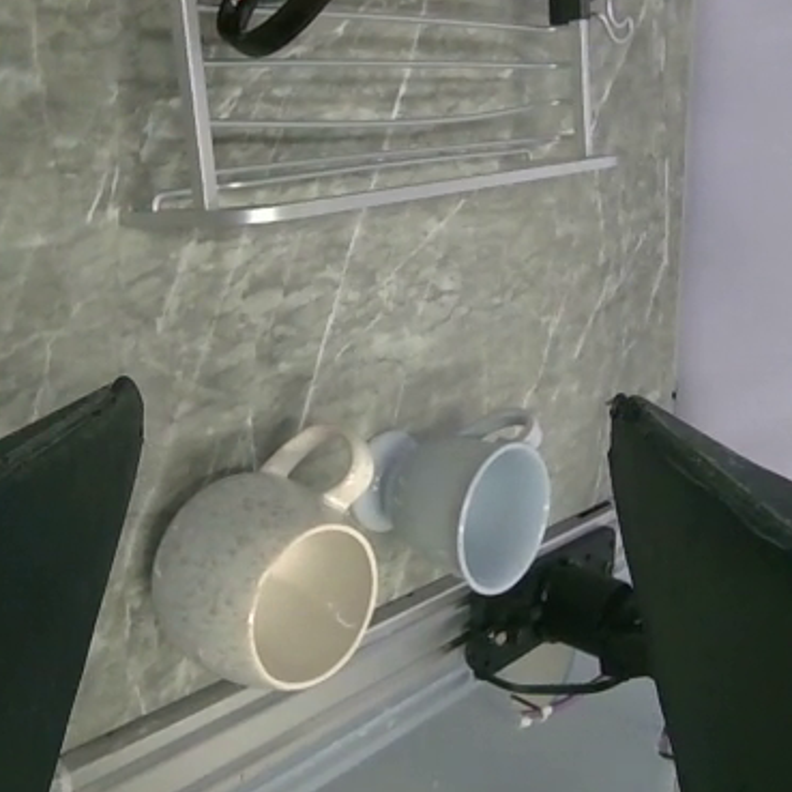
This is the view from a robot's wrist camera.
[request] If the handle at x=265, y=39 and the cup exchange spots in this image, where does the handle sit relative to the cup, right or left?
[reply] Right
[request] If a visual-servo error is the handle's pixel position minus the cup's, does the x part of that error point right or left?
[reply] Left
